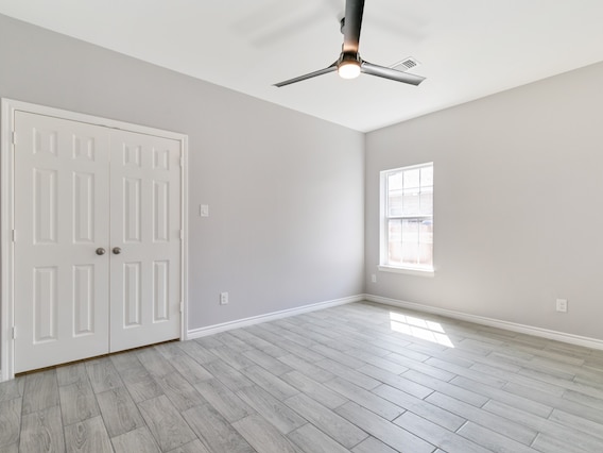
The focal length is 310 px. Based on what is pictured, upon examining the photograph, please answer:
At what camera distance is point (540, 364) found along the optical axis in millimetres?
2503

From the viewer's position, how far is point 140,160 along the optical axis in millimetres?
2970

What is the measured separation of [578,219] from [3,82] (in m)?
5.08

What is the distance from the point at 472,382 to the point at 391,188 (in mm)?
3053

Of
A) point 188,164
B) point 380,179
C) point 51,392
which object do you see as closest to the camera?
point 51,392

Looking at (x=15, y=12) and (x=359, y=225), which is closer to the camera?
(x=15, y=12)

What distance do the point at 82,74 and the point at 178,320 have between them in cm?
237

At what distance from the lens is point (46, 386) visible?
7.55ft

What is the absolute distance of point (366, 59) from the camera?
9.29 ft

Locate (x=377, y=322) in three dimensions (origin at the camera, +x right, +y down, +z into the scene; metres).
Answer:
(0.94, 1.18, 3.71)

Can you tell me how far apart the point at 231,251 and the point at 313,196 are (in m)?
1.43

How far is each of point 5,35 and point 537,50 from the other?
4.30m

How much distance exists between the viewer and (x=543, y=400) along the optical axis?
1.98 m

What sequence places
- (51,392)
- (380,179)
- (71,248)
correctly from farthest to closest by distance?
(380,179) → (71,248) → (51,392)

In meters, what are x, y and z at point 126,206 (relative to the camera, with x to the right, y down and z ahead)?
(-1.61, -0.18, 2.91)

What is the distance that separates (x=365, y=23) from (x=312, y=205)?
2357 mm

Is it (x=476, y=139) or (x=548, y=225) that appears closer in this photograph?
(x=548, y=225)

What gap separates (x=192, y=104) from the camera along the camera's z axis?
3.26 metres

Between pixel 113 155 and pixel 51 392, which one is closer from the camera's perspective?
pixel 51 392

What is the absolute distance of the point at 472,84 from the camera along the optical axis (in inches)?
128

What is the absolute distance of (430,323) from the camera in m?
3.61

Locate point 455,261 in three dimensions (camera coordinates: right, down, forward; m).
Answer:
(1.98, 0.44, 3.83)

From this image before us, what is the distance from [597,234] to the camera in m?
2.79
